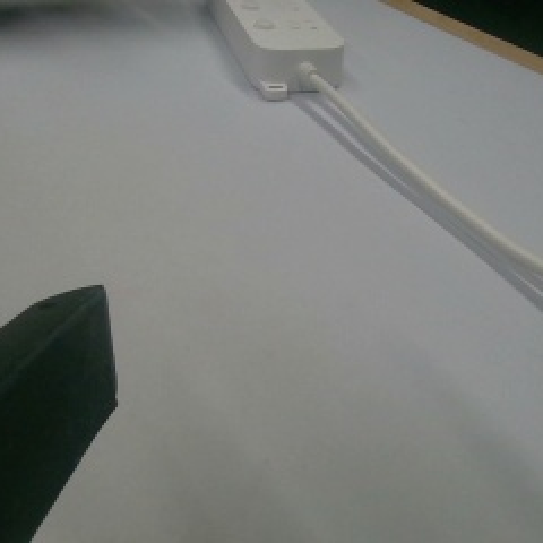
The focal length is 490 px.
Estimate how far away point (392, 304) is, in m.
0.212
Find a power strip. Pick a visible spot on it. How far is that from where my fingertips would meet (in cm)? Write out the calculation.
Where the fingertips would meet: at (327, 299), depth ≈ 11.2 cm
Power strip: at (277, 32), depth ≈ 34.5 cm
Ahead = object depth - fingertip depth = 34.5 - 11.2 = 23.3 cm
Right of the fingertips ≈ -1.7 cm
Down from the fingertips ≈ -17.4 cm
Straight-line distance = √(ahead² + right² + down²) = √(23.3² + (-1.7)² + (-17.4)²) = 29.1 cm
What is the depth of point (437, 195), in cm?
25.5
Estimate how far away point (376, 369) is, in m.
0.187
